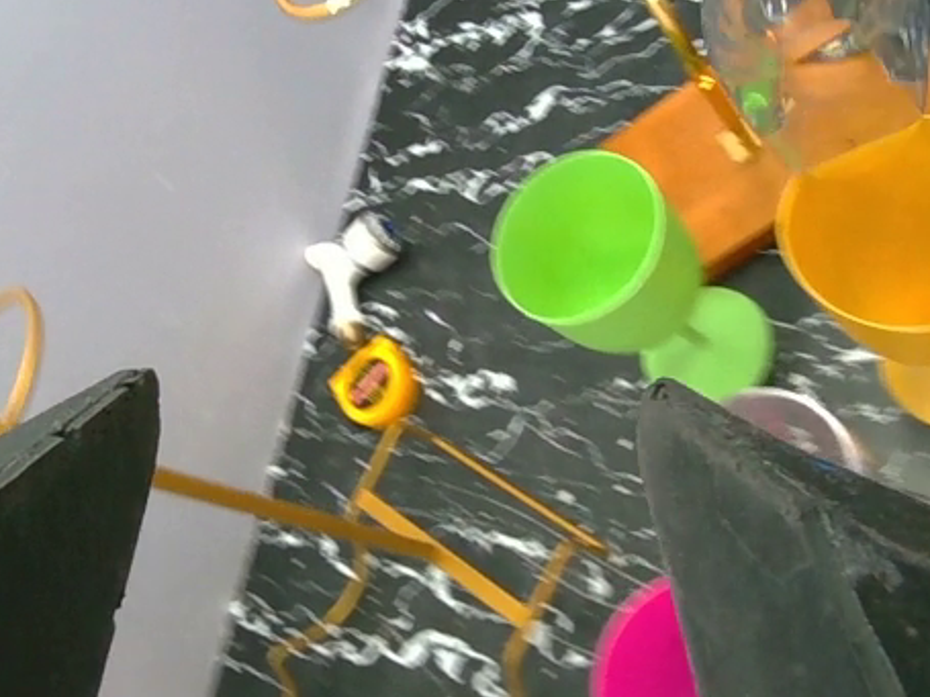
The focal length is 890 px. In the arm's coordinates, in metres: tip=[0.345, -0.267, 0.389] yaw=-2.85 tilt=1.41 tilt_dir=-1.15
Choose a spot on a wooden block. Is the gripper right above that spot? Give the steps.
Wooden block: pixel (722, 195)
Going straight down, the gripper lands at: (888, 620)
Error right in the image ≈ -0.031 m
Error up in the image ≈ 0.237 m
Image right, in the arm's axes = (cos(yaw), sin(yaw)) = (cos(-2.85), sin(-2.85)) = (-0.958, -0.287)
Image up, in the arm's axes = (-sin(yaw), cos(yaw)) = (0.287, -0.958)
Move = error right × image right + error up × image up = -0.031 × (-0.958, -0.287) + 0.237 × (0.287, -0.958) = (0.098, -0.218) m
Goal = tip + move = (0.345, -0.267) + (0.098, -0.218) = (0.443, -0.485) m
Distance to move = √(0.098² + (-0.218)²) = 0.239 m
Lined up (within 0.02 m)? 0.239 ≥ 0.02, so no
